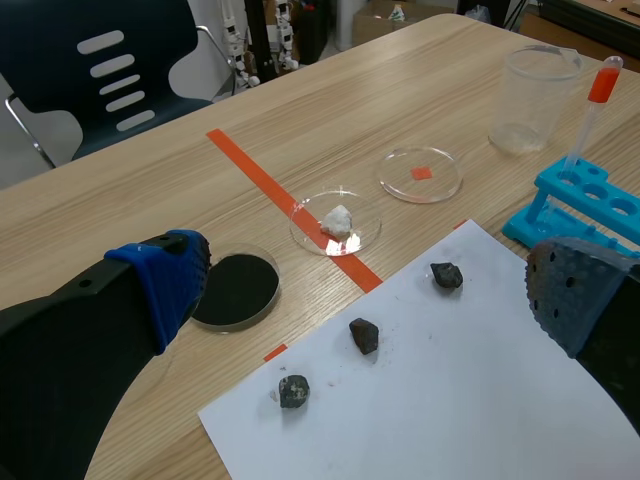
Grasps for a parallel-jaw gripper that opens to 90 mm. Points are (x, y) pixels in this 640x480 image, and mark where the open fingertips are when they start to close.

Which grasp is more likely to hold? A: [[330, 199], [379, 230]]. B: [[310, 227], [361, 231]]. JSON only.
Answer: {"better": "B", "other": "slips"}

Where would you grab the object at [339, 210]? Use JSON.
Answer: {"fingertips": [[310, 226], [361, 225]]}

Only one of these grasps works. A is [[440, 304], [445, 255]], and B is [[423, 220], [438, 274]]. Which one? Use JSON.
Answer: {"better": "A", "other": "finger_hits_object"}

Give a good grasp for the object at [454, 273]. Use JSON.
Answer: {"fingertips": [[407, 283], [484, 277]]}

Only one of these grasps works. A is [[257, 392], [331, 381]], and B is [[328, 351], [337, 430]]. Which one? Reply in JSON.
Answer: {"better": "A", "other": "misses"}

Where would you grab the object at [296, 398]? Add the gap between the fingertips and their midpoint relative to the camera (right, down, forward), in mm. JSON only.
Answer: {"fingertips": [[265, 406], [323, 385]], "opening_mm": 43, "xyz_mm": [-21, 106, 281]}

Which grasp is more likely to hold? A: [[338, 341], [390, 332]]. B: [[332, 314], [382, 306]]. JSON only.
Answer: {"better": "A", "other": "misses"}

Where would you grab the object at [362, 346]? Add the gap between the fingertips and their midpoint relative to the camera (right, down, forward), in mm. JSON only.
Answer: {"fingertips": [[339, 343], [389, 331]], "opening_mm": 41, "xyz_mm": [32, 71, 308]}

